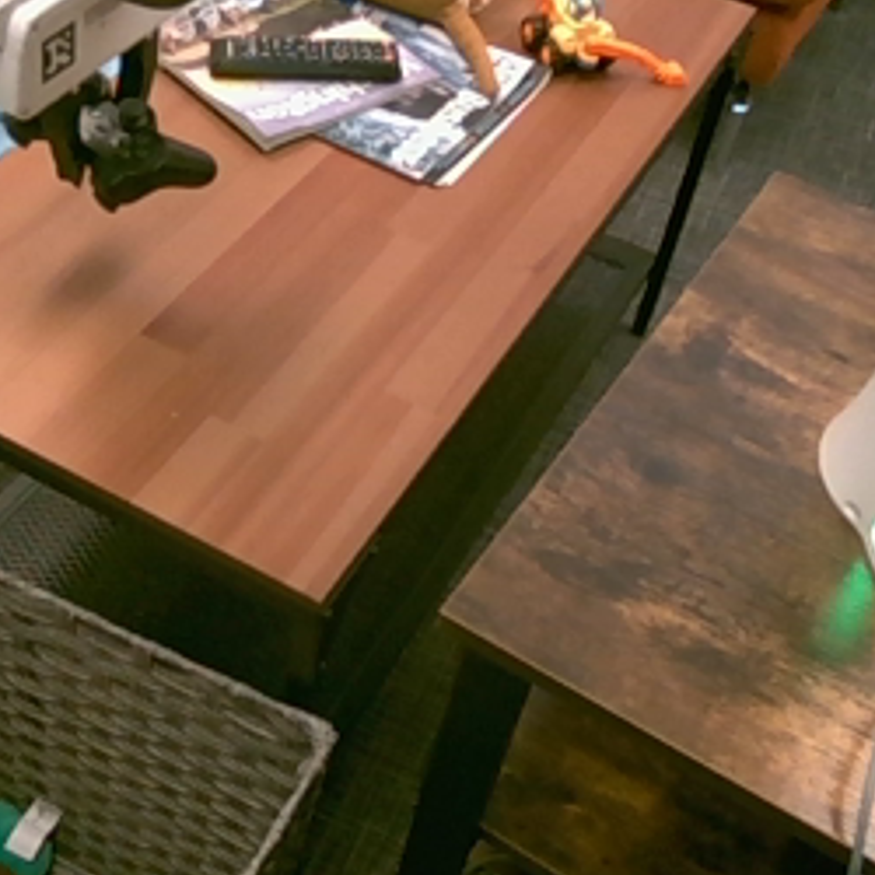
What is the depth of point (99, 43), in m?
0.85
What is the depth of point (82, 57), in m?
0.84
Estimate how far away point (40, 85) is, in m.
0.82
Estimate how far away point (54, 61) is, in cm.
82.1
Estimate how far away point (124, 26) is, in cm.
86.7
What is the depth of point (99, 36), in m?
0.85
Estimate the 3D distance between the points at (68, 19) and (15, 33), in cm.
4.0
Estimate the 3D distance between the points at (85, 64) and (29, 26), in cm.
7.0
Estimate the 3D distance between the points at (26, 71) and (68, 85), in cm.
4.7
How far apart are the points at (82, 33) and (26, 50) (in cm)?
5.2
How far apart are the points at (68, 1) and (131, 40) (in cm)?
8.3
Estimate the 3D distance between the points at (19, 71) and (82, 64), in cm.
5.9
